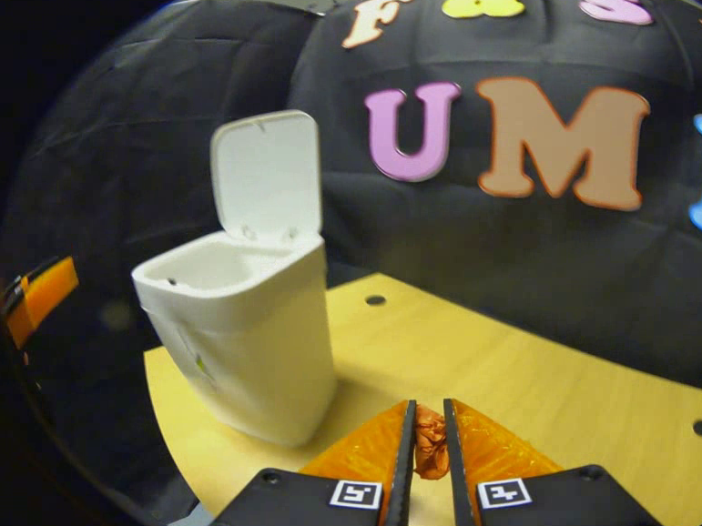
depth to point (549, 425): 0.307 m.
point (465, 514) camera depth: 0.047 m.
point (486, 277) camera range: 0.685 m.
point (375, 75) compared to point (650, 325), nearer: Point (650, 325).
sensor-to-point (379, 103) distance: 0.728 m.
